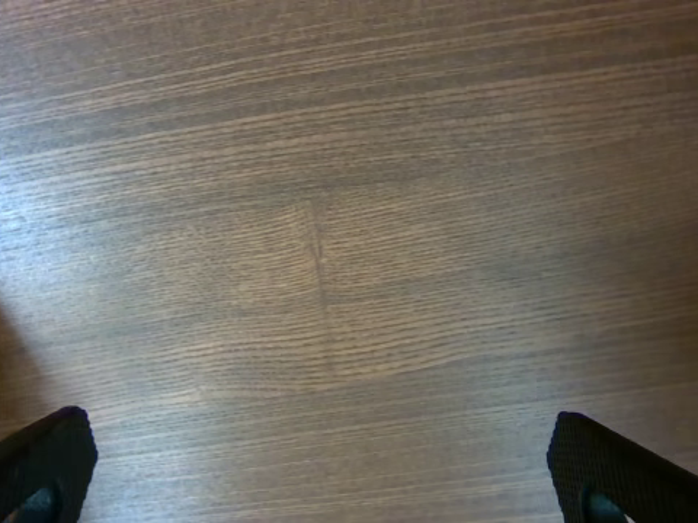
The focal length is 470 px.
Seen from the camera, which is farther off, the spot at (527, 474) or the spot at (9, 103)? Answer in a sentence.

Of the spot at (527, 474) and the spot at (9, 103), the camera is farther from the spot at (527, 474).

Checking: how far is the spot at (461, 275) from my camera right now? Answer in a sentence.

Relative to the camera, the spot at (461, 275) sits at a depth of 251 mm.

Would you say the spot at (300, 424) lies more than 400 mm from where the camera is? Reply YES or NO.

NO.

